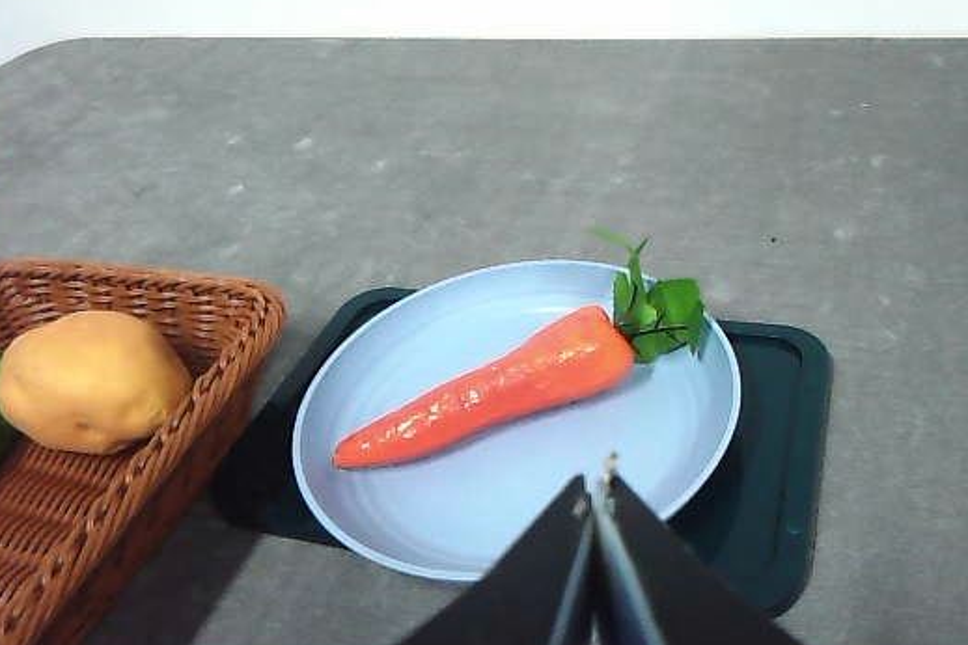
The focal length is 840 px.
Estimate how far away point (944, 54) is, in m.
0.642
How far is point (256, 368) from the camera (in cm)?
37.1
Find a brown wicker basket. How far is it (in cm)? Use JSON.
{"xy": [58, 580], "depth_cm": 28.1}
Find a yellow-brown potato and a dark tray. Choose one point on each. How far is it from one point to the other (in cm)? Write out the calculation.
Yellow-brown potato: pixel (92, 379), depth ≈ 35.6 cm
Dark tray: pixel (776, 506), depth ≈ 34.4 cm
Gap in the image plane ≈ 29.0 cm
Depth gap = 35.6 - 34.4 = 1.2 cm
Straight-line distance = √(gap in the image plane² + depth gap²) = √(29.0² + 1.2²) = 29.0 cm
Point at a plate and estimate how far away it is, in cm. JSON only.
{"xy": [450, 515], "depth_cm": 35.4}
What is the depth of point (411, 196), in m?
0.570
